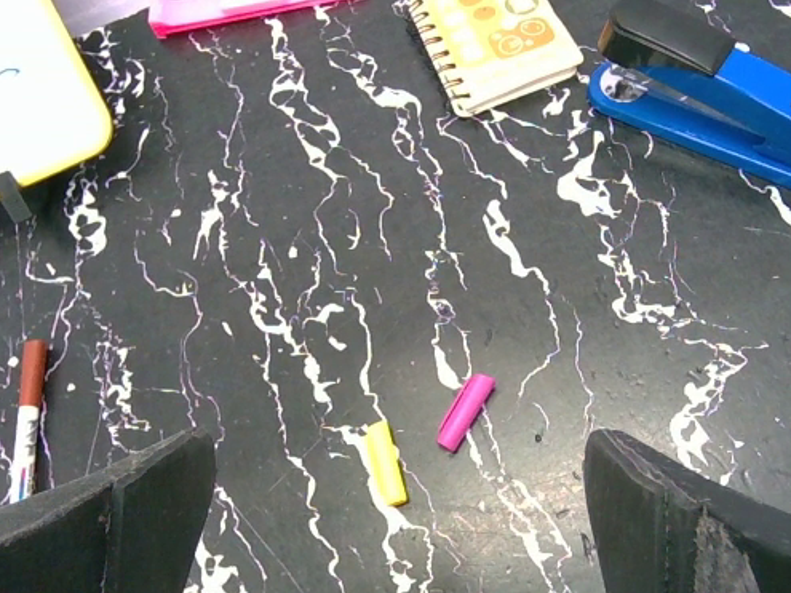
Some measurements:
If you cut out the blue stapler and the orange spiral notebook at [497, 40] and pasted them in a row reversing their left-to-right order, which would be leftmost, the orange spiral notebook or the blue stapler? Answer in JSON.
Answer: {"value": "the blue stapler"}
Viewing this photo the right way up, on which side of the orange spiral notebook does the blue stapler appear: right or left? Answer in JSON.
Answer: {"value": "right"}
